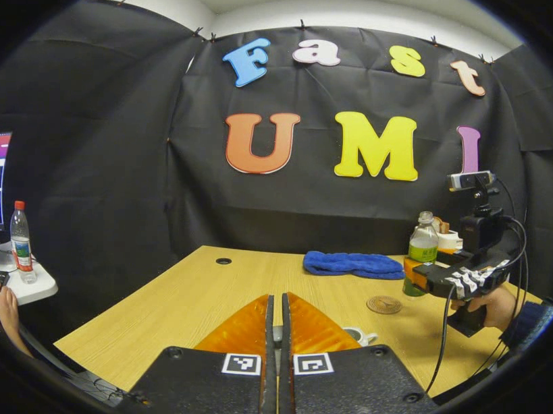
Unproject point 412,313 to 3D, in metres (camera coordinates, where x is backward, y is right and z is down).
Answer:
(-0.358, 0.307, 0.271)

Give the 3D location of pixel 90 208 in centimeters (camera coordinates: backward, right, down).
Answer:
(-55.1, -65.9, 0.6)

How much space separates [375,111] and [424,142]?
0.244 metres

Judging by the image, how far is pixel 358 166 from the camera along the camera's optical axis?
752 mm

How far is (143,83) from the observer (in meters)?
0.649

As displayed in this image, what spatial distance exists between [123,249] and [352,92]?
3.875ft

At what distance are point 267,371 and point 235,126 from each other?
0.925 m

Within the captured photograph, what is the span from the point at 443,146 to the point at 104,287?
58.91 inches

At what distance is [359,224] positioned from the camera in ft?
2.459

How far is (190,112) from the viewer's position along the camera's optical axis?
84.3cm

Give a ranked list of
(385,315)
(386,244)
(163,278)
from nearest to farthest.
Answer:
(385,315)
(163,278)
(386,244)

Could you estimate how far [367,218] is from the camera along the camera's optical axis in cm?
74.1

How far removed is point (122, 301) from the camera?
1.085 feet

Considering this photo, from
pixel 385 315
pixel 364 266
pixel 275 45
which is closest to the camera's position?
pixel 385 315

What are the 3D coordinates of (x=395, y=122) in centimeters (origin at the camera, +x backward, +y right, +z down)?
(-70.7, 47.6, -38.5)

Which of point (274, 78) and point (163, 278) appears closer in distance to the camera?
point (163, 278)

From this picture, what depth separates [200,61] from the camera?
0.842 metres

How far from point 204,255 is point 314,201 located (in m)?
0.456

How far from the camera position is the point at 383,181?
0.731 meters

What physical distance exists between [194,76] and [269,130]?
1.821ft

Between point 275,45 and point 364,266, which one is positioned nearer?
point 364,266

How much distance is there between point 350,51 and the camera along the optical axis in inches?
28.76

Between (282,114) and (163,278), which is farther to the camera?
(282,114)
